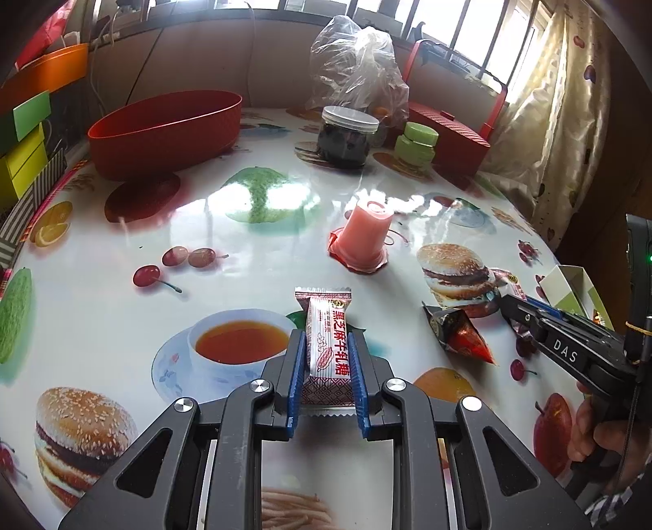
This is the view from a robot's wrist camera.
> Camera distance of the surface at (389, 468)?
97 millimetres.
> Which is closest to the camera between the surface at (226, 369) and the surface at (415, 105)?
The surface at (226, 369).
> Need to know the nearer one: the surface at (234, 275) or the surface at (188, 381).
The surface at (188, 381).
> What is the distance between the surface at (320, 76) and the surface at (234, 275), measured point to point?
363 millimetres.
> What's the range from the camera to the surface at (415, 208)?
255 millimetres.
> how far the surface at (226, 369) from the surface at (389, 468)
100 millimetres.
